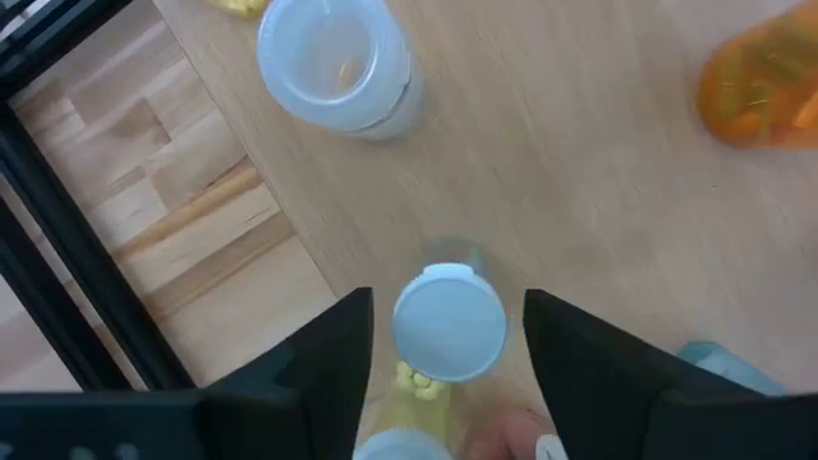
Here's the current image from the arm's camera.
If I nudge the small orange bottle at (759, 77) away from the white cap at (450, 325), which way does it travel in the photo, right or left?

right

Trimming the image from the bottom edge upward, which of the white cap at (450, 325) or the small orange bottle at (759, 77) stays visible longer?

the small orange bottle

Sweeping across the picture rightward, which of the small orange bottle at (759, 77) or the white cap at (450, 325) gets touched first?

the white cap

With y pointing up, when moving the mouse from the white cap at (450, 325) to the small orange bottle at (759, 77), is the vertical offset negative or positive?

positive

